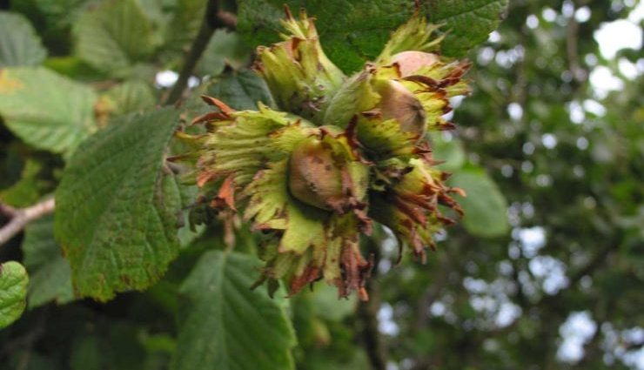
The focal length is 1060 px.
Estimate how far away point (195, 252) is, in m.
0.348
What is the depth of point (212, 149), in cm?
22.8
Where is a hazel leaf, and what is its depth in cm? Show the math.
Location: (119, 207)
Edge pixels: (102, 299), (138, 115)
Apparent size = sqrt((138 - 102)**2 + (299 - 115)**2) = 187 px
Real size ~ 4.8 cm
Depth = focal length * real size / apparent size = 1060 * 4.8 / 187 = 27.2 cm
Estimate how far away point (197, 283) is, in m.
0.332
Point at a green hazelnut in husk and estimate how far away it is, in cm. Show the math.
Location: (314, 174)
Edge pixels: (305, 139), (324, 209)
Apparent size = sqrt((324 - 305)**2 + (209 - 139)**2) = 73 px
Real size ~ 1.5 cm
Depth = focal length * real size / apparent size = 1060 * 1.5 / 73 = 21.8 cm
